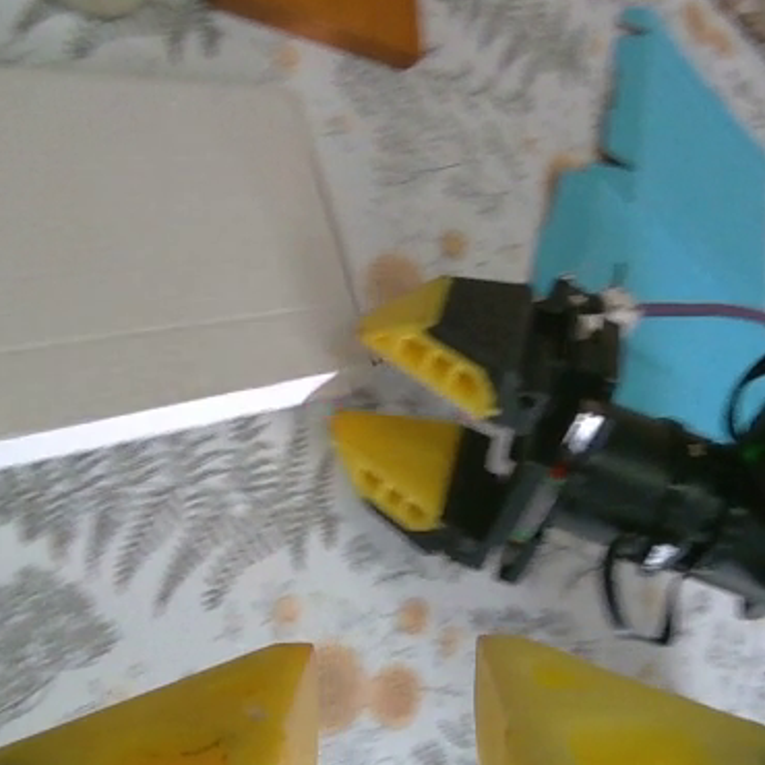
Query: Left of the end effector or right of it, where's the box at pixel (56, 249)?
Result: left
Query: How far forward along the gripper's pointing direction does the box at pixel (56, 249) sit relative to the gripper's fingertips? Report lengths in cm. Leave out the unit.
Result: 20.2
